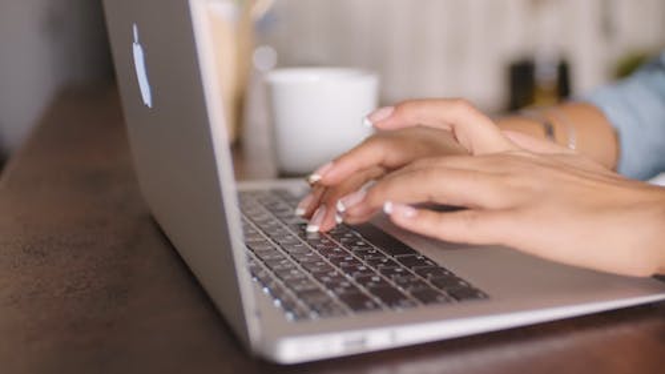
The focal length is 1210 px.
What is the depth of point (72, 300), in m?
0.696
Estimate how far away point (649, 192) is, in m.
0.755
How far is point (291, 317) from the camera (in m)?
0.624
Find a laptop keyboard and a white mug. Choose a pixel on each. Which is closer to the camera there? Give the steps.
Laptop keyboard: at (338, 265), depth ~ 71.1 cm
White mug: at (318, 113), depth ~ 103.6 cm
Depths: 71.1 < 103.6
Closer to the camera: laptop keyboard
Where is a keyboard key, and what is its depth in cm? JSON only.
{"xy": [383, 241], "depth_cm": 76.8}
